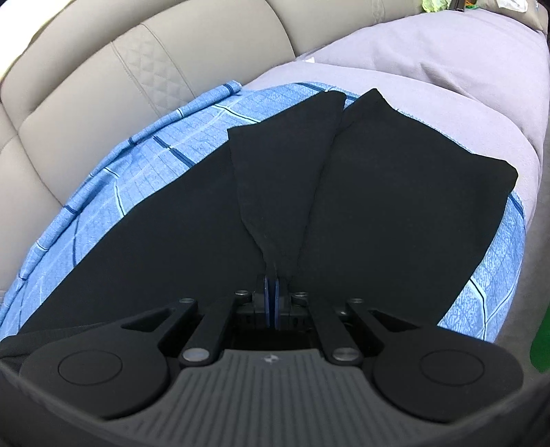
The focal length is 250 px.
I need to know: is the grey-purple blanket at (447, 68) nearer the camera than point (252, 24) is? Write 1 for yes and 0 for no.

1

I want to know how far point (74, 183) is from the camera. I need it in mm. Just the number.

389

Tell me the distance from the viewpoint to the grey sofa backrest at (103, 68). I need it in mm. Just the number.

343

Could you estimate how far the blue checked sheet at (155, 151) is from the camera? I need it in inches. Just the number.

13.6

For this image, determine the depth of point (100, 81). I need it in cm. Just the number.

34.9

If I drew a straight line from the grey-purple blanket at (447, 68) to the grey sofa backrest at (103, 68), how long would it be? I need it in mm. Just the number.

599

